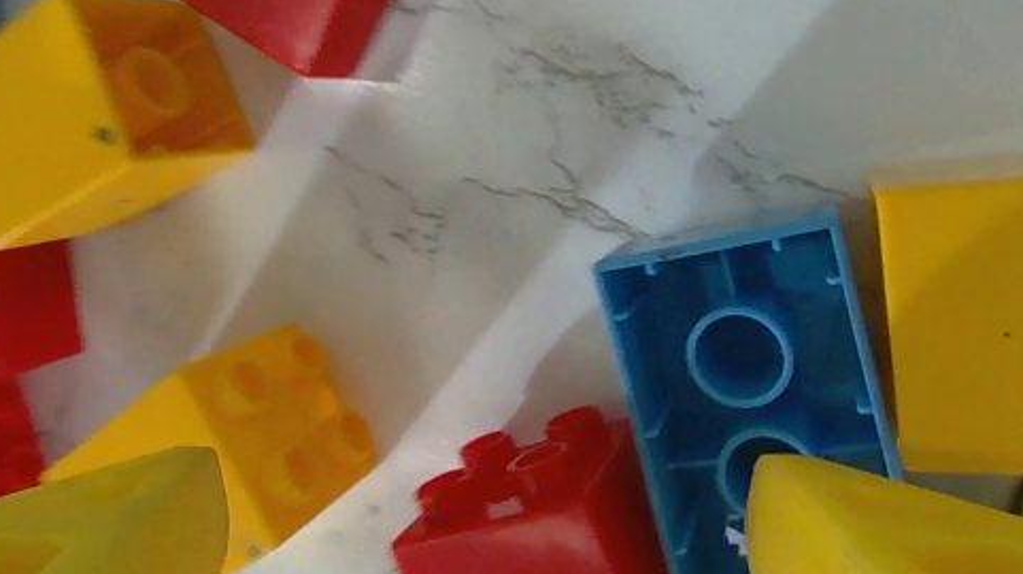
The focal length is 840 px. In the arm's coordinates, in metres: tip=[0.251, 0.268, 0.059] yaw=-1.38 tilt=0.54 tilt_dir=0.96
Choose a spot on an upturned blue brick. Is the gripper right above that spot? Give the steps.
Upturned blue brick: pixel (749, 390)
Where the gripper would land: (580, 402)
Offset right in the picture ~ 0.026 m
Offset up in the picture ~ 0.007 m
Picture right, in the arm's axes = (cos(yaw), sin(yaw)) = (cos(-1.38), sin(-1.38)) = (0.190, -0.982)
Picture up, in the arm's axes = (-sin(yaw), cos(yaw)) = (0.982, 0.190)
Move = offset right * picture right + offset up * picture up = 0.026 * (0.190, -0.982) + 0.007 * (0.982, 0.190) = (0.012, -0.024) m
New position = tip + move = (0.251, 0.268) + (0.012, -0.024) = (0.263, 0.244) m
Length of the move = sqrt(0.012**2 + (-0.024)**2) = 0.027 m
Lined up (within 0.02 m)? 0.027 >= 0.02, so no
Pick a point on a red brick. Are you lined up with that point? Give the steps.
Red brick: pixel (537, 572)
Where the gripper would land: (580, 402)
Offset right in the picture ~ 0.001 m
Offset up in the picture ~ -0.017 m
Picture right, in the arm's axes = (cos(yaw), sin(yaw)) = (cos(-1.38), sin(-1.38)) = (0.190, -0.982)
Picture up, in the arm's axes = (-sin(yaw), cos(yaw)) = (0.982, 0.190)
Move = offset right * picture right + offset up * picture up = 0.001 * (0.190, -0.982) + (-0.017) * (0.982, 0.190) = (-0.017, -0.004) m
New position = tip + move = (0.251, 0.268) + (-0.017, -0.004) = (0.234, 0.264) m
Length of the move = sqrt((-0.017)**2 + (-0.004)**2) = 0.017 m
Lined up (within 0.02 m)? 0.017 < 0.02, so yes
